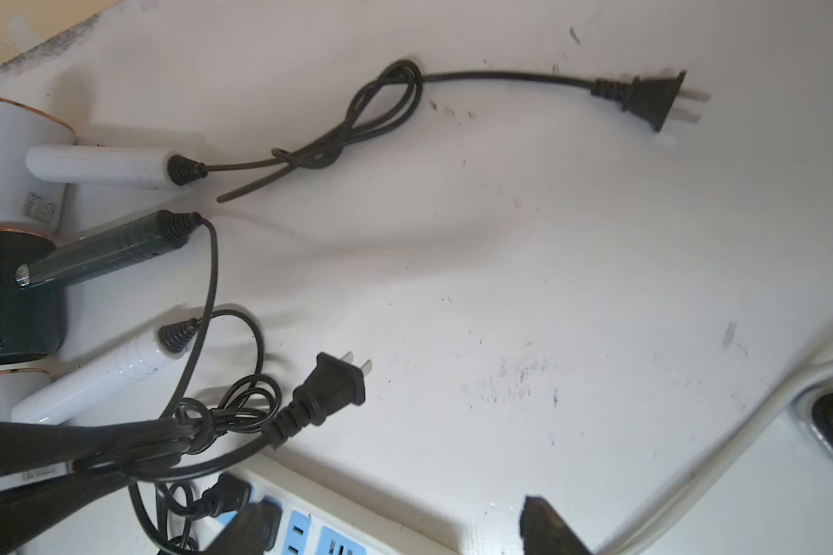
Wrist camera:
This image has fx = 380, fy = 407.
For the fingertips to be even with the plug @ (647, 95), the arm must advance 18 cm.
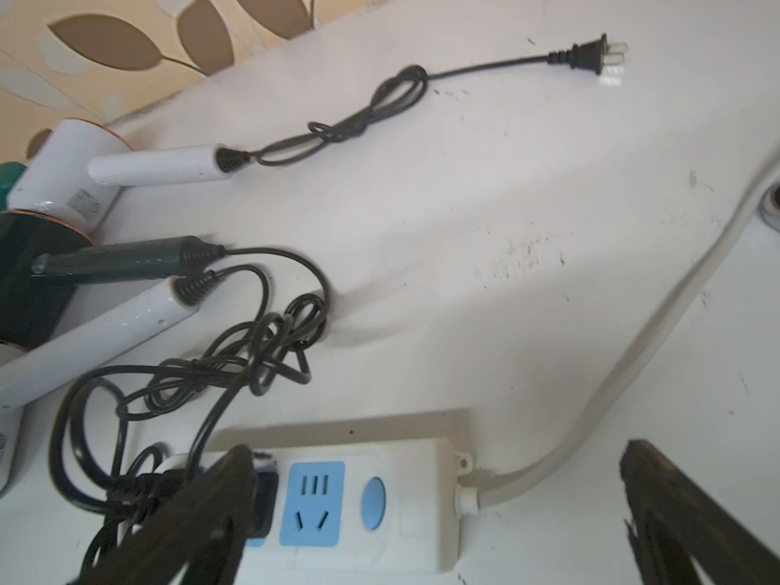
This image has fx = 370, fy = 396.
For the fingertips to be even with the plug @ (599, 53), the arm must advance 27 cm.
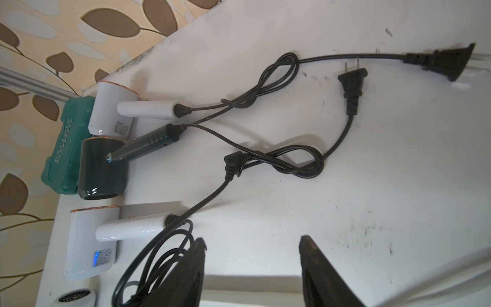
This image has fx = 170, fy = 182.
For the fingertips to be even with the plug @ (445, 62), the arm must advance 11 cm.
